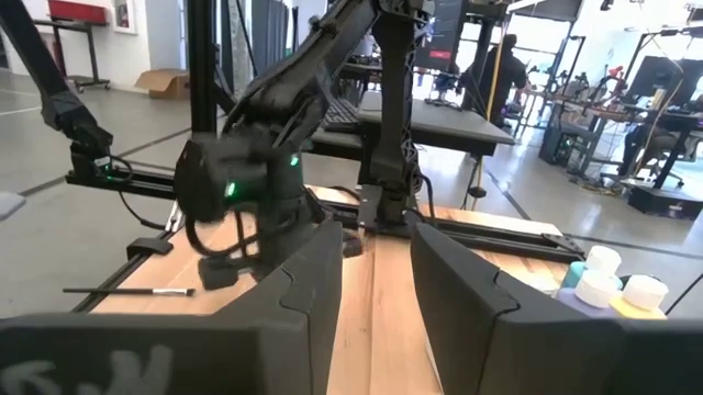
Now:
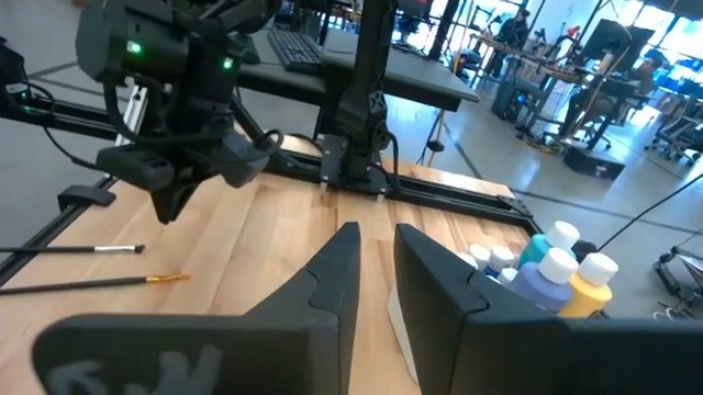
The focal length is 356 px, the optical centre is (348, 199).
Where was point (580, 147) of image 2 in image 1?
[645, 186]
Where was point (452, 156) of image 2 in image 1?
[497, 202]
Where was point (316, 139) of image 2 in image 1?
[355, 190]
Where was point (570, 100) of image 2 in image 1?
[625, 139]
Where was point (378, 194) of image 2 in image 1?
hidden
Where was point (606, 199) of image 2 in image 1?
[688, 241]
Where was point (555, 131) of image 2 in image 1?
[613, 171]
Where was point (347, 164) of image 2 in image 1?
[382, 208]
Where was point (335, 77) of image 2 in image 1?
[370, 132]
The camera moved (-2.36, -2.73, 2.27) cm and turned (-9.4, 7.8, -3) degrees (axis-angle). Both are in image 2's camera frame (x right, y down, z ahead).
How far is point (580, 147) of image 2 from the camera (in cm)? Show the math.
Same point in image 1: (645, 186)
Lens distortion: small
Corrected for the turn = (645, 186) rotated by (9.4, -7.8, 3) degrees = (576, 144)
Shift in x = 576 − 580 = -4 px, too small to triangulate
Depth by eye ≈ 407.4 cm
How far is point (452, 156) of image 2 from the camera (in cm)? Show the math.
Same point in image 1: (497, 202)
Lens distortion: small
Corrected for the turn = (497, 202) rotated by (9.4, -7.8, 3) degrees = (445, 151)
Shift in x = 445 − 452 = -7 px, too small to triangulate
Depth by eye ≈ 338.8 cm
